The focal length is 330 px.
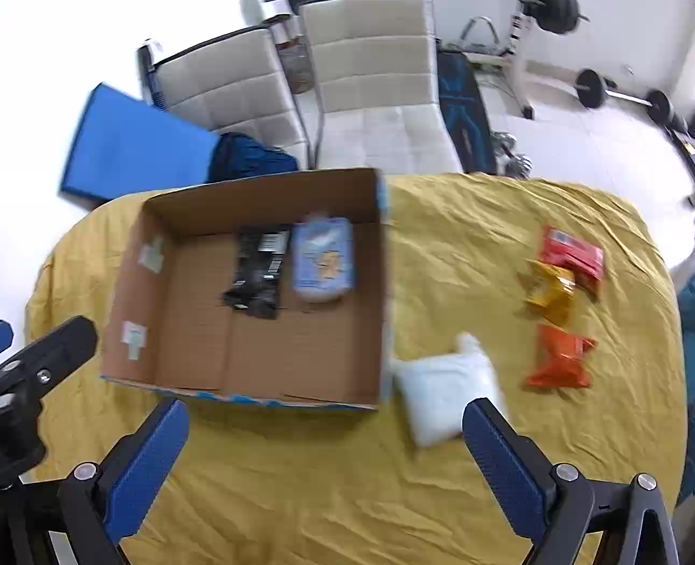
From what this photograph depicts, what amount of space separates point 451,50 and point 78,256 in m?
2.044

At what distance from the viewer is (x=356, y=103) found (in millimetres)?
988

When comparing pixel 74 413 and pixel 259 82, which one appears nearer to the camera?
pixel 74 413

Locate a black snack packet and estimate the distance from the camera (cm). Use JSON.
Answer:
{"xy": [256, 274], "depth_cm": 41.3}

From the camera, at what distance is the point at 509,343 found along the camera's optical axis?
1.207 feet

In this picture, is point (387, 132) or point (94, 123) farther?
point (387, 132)

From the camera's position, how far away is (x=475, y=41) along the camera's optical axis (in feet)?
4.986

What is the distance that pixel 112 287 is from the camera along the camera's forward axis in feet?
1.528

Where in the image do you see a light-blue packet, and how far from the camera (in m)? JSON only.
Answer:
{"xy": [322, 257], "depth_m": 0.393}

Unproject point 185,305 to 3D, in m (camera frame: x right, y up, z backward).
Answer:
(-0.229, -0.031, -0.432)

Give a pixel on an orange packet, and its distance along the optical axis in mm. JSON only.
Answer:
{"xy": [559, 360], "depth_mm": 314}

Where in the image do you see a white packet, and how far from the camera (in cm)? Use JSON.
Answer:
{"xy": [446, 392], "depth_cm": 31.3}

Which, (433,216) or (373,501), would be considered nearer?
(373,501)

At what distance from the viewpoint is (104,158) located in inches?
22.09

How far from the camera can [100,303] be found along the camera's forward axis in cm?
45.0

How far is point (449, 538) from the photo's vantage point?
282 millimetres

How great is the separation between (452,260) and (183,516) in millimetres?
488

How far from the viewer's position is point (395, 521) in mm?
296

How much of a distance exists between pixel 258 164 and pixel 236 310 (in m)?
0.591

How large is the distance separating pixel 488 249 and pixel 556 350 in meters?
0.161

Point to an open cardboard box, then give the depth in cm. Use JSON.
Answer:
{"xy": [144, 274], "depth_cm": 39.7}

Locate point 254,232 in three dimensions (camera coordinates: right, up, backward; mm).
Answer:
(-128, 70, -445)
